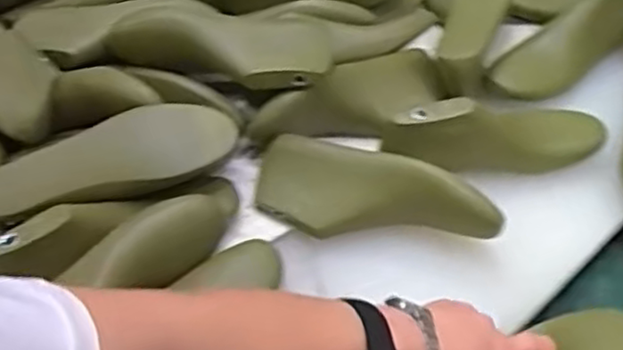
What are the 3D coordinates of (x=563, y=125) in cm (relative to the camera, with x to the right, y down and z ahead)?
(28.4, -5.6, 79.9)

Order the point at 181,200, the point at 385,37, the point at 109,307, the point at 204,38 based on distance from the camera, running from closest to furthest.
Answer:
the point at 109,307 → the point at 181,200 → the point at 204,38 → the point at 385,37

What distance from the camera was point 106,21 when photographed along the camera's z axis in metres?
0.81

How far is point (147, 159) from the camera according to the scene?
698 millimetres

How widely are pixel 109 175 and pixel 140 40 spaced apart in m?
0.18

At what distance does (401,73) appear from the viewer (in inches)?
33.41

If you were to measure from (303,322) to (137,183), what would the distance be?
1.024 ft

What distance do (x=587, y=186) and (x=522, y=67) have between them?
0.19 metres

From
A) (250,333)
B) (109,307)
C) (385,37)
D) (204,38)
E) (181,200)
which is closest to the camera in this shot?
(109,307)

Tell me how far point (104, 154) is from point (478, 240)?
386 mm

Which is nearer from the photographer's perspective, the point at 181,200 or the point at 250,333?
the point at 250,333

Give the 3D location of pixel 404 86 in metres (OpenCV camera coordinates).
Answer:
(0.111, -0.106, 0.843)

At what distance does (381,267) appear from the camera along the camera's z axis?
2.341 ft

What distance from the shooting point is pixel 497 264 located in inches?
28.11

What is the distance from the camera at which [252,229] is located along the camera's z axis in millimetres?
740

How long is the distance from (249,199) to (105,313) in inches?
16.64

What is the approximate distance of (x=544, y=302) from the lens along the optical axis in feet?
2.35

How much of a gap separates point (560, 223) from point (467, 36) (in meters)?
0.27

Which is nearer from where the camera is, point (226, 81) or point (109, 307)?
point (109, 307)

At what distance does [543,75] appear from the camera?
0.89 metres

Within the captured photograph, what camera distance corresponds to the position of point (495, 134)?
0.77 metres

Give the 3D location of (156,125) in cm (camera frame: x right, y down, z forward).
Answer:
(-15.8, -5.1, 71.1)

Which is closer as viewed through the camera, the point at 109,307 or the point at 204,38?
the point at 109,307
